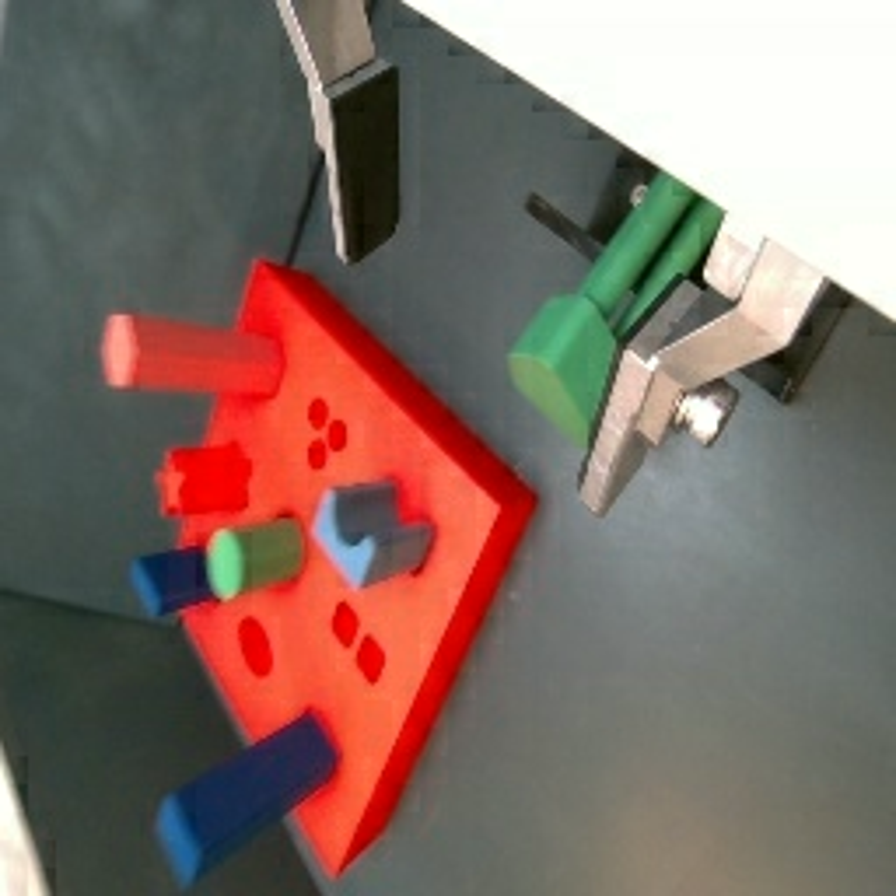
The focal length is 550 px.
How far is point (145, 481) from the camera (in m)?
0.48
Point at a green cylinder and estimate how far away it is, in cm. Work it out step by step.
Position in the image: (246, 558)
Endpoints: (206, 567), (303, 549)
Apparent size = sqrt((303 - 206)^2 + (567 - 549)^2) = 99 px
Actual size ≈ 5.9 cm
Depth = focal length * actual size / apparent size = 550 * 5.9 / 99 = 32.8 cm
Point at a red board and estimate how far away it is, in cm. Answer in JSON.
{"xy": [379, 663], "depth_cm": 35.1}
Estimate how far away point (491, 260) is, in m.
0.34
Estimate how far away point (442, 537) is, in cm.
30.3
